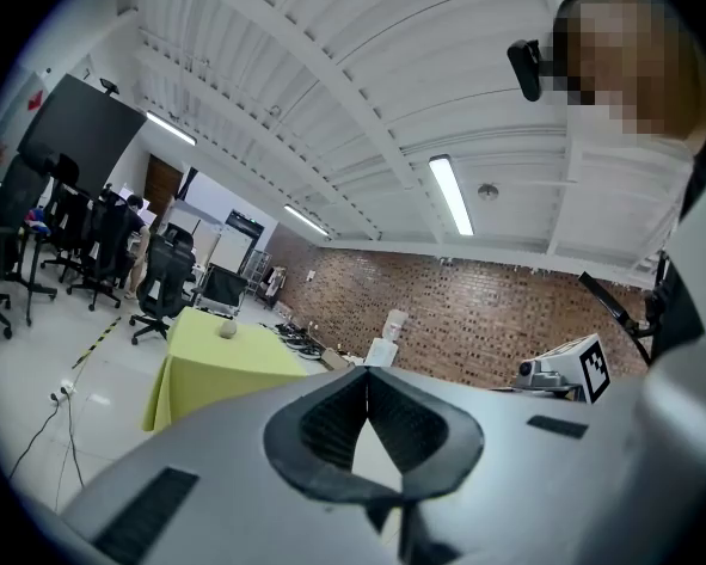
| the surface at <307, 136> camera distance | 1975mm |
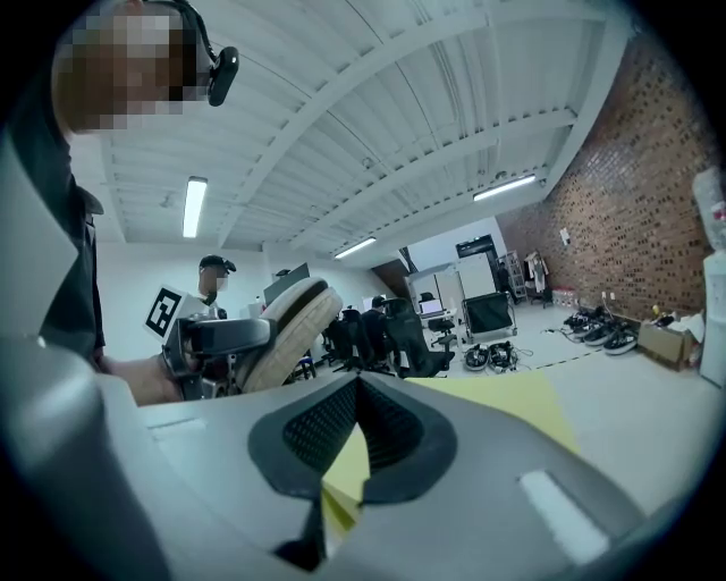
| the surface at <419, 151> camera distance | 1842mm |
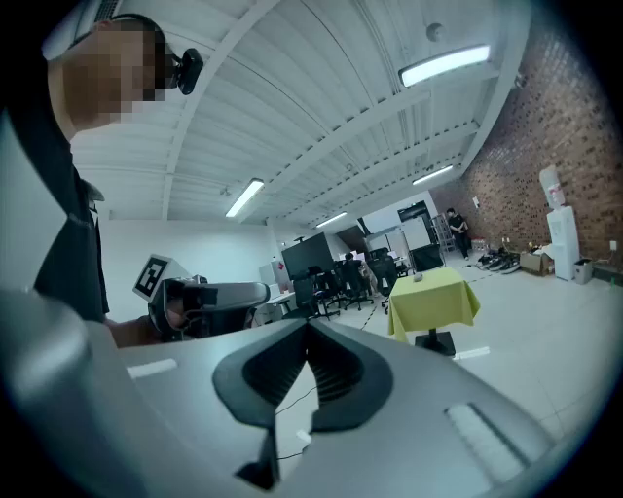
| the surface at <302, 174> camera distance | 2715mm |
